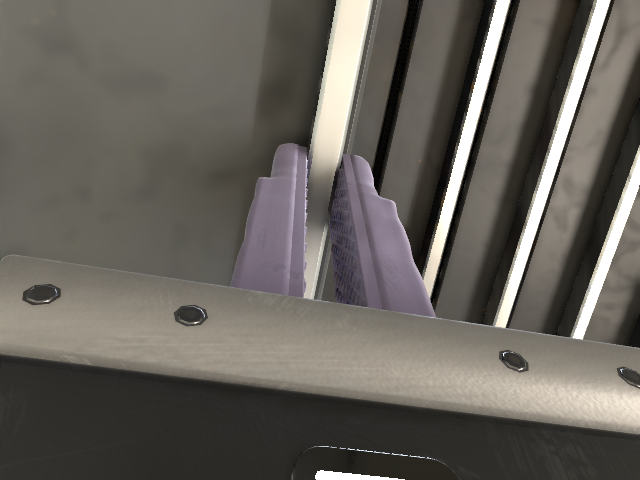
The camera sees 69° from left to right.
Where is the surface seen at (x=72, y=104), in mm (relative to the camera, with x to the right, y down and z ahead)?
(-94, -51, 177)

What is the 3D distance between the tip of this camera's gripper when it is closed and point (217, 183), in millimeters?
41

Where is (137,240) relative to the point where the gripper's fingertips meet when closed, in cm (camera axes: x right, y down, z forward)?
(-7.5, 2.4, 0.9)

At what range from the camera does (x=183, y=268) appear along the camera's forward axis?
0.20 m

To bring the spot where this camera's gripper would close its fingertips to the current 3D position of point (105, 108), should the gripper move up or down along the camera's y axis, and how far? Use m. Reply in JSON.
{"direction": "up", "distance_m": 0.026}

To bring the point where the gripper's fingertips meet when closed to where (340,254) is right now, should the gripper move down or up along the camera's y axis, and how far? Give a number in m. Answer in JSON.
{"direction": "down", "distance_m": 0.028}

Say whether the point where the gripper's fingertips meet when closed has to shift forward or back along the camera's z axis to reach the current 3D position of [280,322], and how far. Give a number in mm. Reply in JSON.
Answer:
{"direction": "back", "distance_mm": 113}

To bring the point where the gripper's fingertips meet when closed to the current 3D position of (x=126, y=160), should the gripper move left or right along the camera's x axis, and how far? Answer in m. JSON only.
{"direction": "left", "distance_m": 0.075}

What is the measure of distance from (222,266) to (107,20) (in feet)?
0.33

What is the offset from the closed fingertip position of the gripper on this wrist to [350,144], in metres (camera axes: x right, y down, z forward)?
(0.013, -0.014, 0.005)

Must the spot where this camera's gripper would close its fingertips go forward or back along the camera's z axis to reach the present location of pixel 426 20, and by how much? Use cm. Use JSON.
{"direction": "forward", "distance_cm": 16.0}

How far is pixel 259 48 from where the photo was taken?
0.18m

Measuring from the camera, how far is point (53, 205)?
18.7 centimetres

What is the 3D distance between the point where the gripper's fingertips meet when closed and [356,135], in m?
0.20

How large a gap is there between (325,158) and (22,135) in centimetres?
11.7

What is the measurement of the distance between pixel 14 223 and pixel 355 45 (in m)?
0.15

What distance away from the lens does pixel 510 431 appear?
60 mm

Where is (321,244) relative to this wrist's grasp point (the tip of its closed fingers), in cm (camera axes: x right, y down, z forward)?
(0.1, 2.6, -0.7)

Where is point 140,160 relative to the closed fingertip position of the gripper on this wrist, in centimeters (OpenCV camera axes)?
(-7.0, -0.7, 0.0)

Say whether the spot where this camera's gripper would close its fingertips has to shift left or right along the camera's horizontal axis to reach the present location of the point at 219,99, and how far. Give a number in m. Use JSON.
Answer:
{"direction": "left", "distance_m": 0.038}
